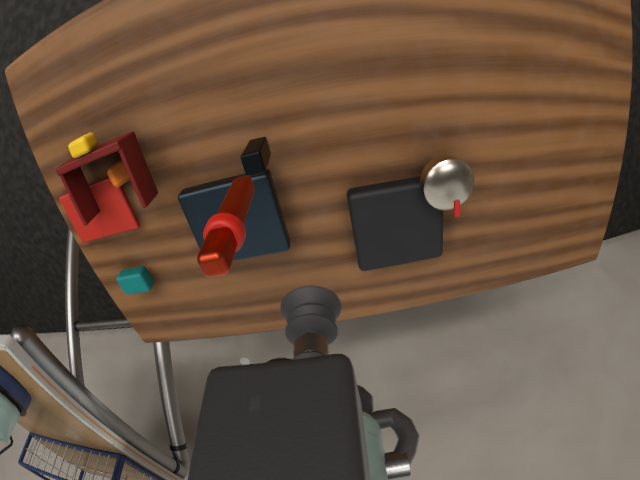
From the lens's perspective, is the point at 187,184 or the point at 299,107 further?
the point at 187,184

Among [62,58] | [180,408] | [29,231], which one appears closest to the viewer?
[62,58]

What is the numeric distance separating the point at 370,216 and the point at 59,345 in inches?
91.54

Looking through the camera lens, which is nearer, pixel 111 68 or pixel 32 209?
pixel 111 68

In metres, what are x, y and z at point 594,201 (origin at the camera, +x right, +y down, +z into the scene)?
(0.504, -0.071, 0.455)

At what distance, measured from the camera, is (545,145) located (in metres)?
0.401

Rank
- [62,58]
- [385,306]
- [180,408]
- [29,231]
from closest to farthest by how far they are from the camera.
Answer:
[62,58], [385,306], [180,408], [29,231]

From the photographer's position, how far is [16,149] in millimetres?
1066

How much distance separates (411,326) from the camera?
138.6 cm

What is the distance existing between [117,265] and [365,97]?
476 millimetres

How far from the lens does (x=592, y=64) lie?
32.4cm

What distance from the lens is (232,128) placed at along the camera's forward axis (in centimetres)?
38.4

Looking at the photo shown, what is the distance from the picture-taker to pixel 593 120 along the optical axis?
0.373 meters

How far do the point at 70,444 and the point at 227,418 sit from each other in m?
0.974

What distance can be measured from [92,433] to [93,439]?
5.1 cm

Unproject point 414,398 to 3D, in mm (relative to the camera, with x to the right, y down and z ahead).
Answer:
(352, 590, 1095)

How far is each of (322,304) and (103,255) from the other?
1.696 ft

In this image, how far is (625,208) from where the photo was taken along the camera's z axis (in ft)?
4.480

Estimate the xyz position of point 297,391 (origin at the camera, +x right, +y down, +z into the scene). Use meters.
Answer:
(-0.004, 0.028, 0.057)

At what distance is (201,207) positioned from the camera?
0.414 meters

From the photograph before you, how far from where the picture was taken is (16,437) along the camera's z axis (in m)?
1.040

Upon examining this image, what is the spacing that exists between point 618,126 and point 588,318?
1.182m

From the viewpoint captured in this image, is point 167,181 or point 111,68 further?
point 167,181
